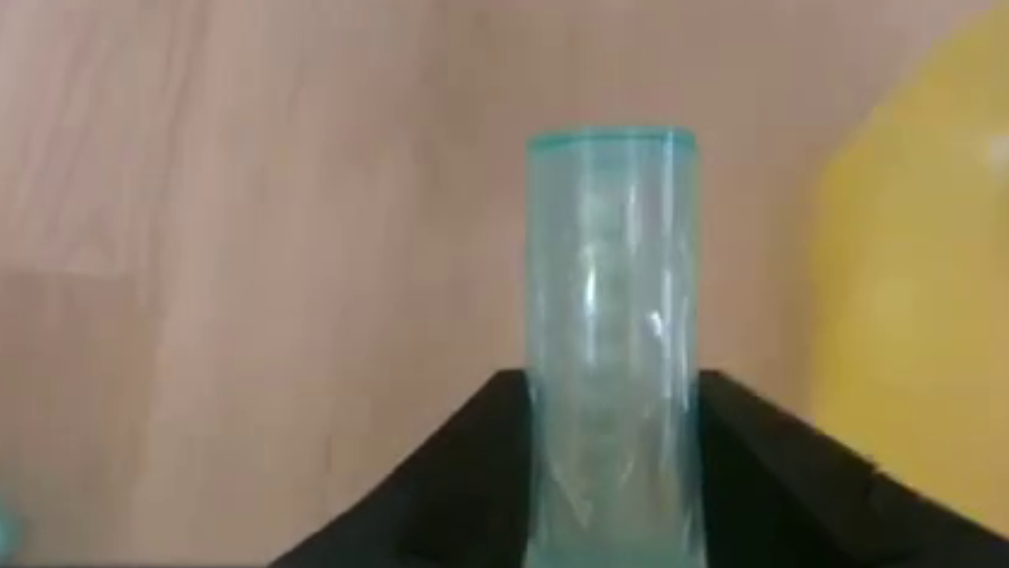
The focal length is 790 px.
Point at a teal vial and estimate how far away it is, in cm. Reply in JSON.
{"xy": [606, 375], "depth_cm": 9.1}
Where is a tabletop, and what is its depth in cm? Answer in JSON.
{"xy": [187, 146], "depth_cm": 16.0}
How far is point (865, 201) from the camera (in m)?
0.19
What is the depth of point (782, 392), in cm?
17.7
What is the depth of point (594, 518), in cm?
9.0
